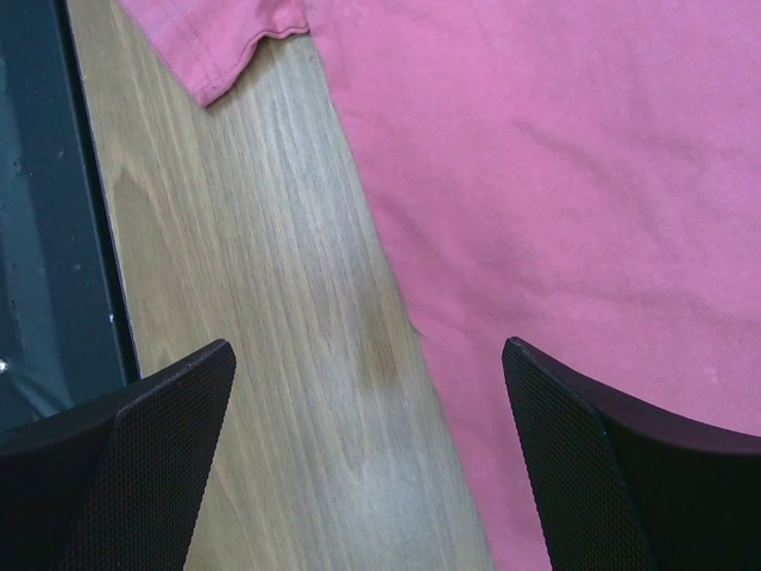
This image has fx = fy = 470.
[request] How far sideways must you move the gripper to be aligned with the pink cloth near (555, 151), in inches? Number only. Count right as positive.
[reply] 3.5
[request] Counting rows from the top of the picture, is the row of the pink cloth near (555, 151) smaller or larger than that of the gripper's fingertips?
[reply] smaller
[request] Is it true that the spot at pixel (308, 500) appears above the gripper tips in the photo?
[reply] no
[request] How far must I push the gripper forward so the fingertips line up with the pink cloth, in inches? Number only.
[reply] 4.3
